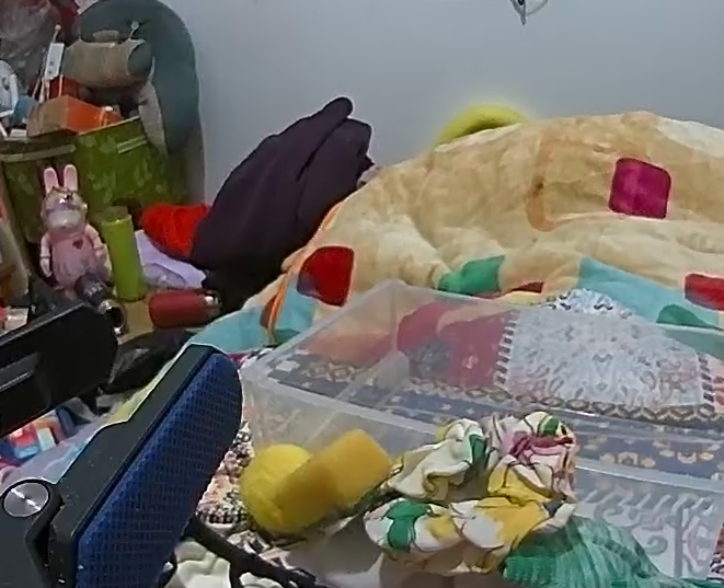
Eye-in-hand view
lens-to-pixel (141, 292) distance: 1296 mm
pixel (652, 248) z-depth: 786 mm
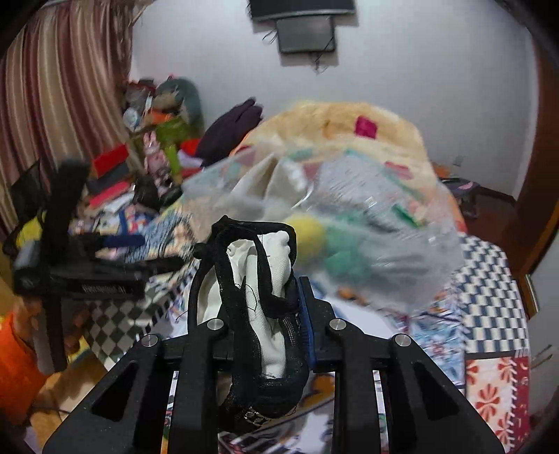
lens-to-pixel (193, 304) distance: 111 mm
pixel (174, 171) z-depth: 1046 mm
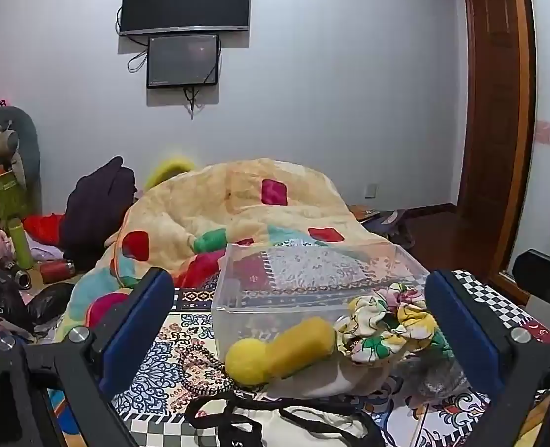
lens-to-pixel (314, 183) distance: 1049 mm
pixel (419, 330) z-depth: 213 mm
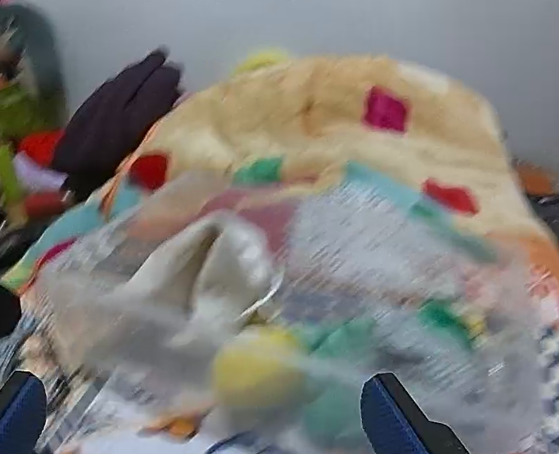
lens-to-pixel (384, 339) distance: 210 mm
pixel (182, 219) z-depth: 330 mm
